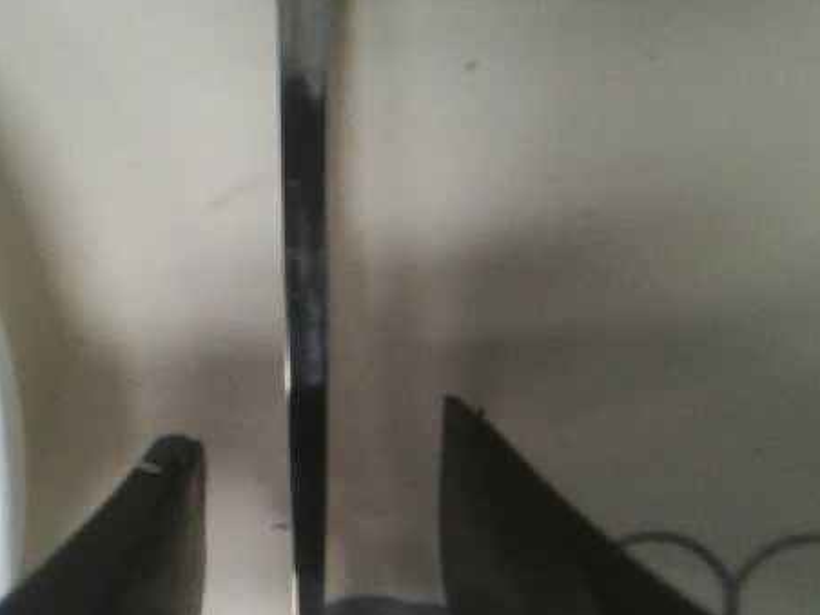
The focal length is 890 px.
### How distant is the spoon seen at 312,9 from the gripper fingertips? Use inches.
2.8

